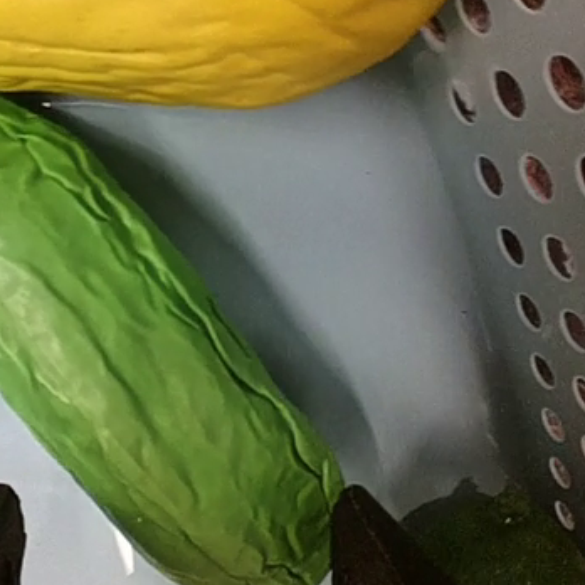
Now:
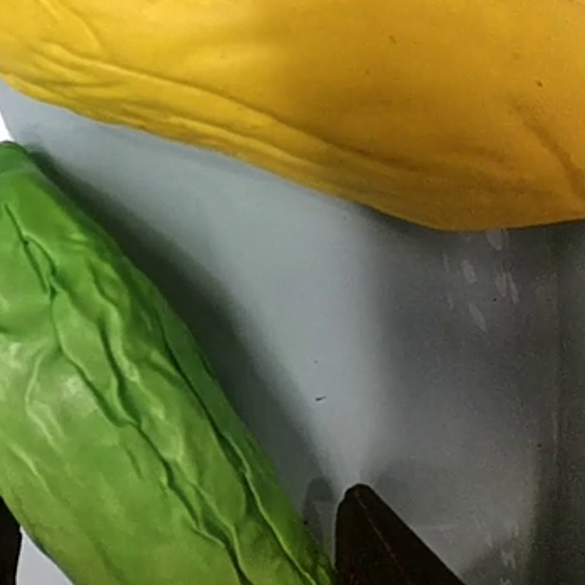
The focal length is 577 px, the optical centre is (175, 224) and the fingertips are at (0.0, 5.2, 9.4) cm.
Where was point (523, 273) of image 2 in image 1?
[392, 138]
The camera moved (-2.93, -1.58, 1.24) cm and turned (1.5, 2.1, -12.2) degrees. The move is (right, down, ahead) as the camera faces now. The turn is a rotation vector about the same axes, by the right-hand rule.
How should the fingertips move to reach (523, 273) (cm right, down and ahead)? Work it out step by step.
In image 1: (392, 138)
Lens distortion: too large to triangulate
Estimated depth ≈ 10.7 cm
Right of the camera ≈ 7.4 cm
Down from the camera ≈ 1.0 cm
From the fingertips = (right, down, depth) − fingertips = (7.4, 1.0, 10.7) − (0.0, 5.2, 9.4) = (7.4, -4.2, 1.3) cm
If I closed now, would that point be between the fingertips? no
